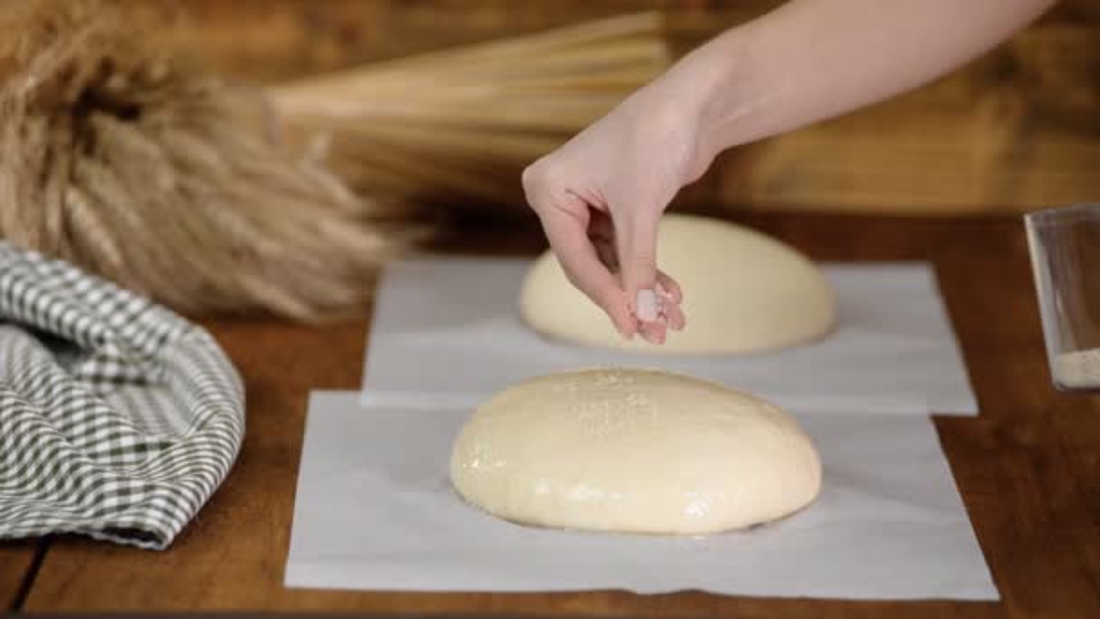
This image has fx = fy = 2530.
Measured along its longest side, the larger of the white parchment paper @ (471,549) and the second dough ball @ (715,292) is the white parchment paper.
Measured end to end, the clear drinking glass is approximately 0.1 m.
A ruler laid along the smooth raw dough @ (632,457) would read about 0.2 m.
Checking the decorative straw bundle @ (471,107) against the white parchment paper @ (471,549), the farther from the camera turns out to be the decorative straw bundle.
